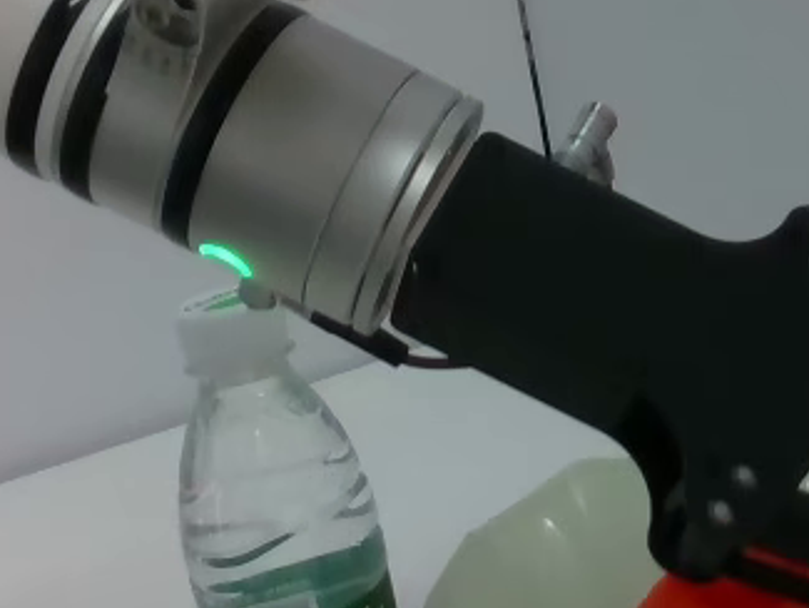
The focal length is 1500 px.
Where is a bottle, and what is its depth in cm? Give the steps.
Location: (282, 541)
Endpoints: (195, 591), (384, 546)
Size in pixels = √((384 − 195)² + (591 − 546)²) = 194 px
Physical size ≈ 5.8 cm
Distance = focal length × physical size ÷ size in pixels = 1500 × 5.8 ÷ 194 = 44.8 cm
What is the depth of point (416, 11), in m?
0.929
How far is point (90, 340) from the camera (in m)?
0.880
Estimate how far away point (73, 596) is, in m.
0.698
